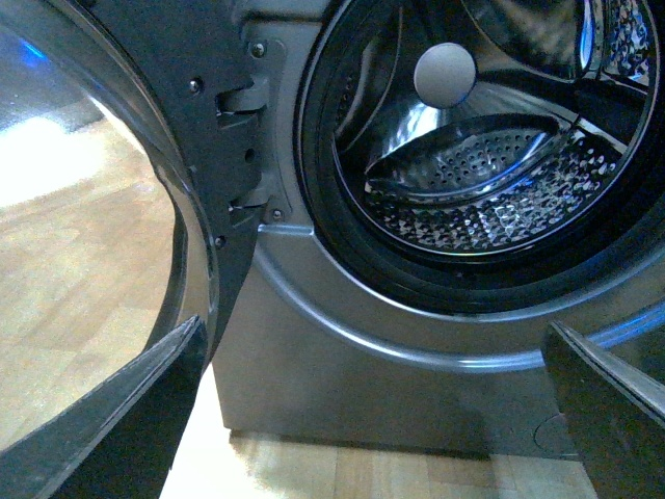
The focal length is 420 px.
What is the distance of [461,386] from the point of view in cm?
51.3

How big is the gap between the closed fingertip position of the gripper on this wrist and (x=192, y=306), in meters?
0.200

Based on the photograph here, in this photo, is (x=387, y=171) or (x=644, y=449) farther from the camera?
(x=387, y=171)

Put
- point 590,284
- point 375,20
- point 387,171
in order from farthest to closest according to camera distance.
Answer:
point 387,171, point 590,284, point 375,20

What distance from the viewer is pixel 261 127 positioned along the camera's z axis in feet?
1.132

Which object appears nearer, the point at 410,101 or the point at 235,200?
the point at 235,200

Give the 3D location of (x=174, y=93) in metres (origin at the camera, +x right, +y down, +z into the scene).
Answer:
(-0.092, -0.095, 0.241)

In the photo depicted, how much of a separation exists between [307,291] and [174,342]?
0.370 m

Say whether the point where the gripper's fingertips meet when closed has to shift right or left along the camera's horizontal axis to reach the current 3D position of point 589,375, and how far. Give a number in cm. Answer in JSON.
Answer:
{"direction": "right", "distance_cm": 4.1}

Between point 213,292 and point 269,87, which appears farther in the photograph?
point 269,87

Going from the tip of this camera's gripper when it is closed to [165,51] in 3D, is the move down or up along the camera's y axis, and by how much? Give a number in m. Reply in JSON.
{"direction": "up", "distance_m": 0.132}

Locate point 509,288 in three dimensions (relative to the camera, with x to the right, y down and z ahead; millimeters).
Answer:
(196, 36, 456)

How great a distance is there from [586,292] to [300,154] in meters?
0.329

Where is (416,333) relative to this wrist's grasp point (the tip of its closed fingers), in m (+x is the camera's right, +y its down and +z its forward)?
(0.087, 0.071, 0.378)

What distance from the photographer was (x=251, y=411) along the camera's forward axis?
1.904 ft

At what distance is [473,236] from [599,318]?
19.3cm

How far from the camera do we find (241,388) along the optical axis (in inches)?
21.63

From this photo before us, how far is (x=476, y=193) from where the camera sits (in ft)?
2.568

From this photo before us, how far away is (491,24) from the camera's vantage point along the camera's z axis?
66.7 cm

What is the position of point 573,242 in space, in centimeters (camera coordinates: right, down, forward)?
(27.6, -1.5, 47.2)

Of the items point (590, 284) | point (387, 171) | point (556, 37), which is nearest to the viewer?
point (590, 284)

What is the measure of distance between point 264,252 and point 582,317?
13.69 inches

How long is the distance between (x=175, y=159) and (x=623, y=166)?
45.5cm

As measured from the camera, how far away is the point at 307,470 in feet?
1.909

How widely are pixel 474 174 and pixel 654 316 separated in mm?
438

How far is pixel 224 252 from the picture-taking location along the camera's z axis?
0.339 meters

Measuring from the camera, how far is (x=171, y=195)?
0.672 ft
